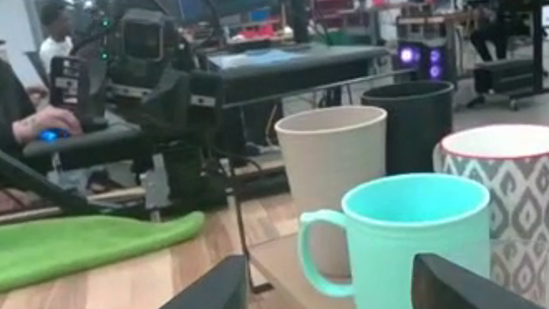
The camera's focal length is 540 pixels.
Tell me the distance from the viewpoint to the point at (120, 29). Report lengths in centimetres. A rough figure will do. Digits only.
60
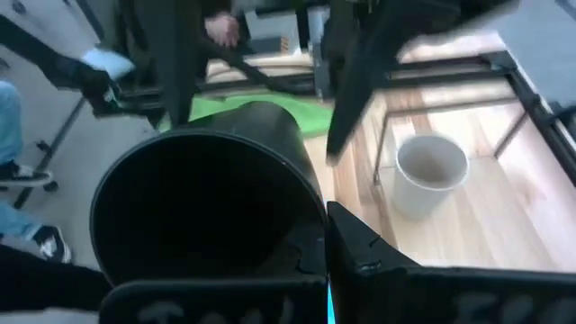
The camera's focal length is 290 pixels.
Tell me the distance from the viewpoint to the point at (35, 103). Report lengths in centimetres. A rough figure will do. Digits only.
227
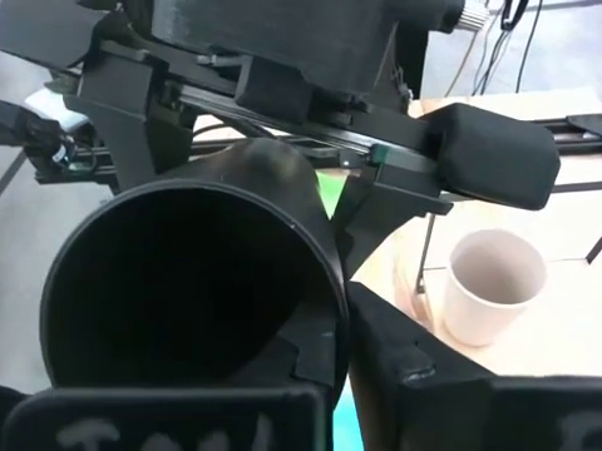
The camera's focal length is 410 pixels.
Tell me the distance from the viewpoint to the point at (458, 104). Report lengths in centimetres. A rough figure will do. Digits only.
14
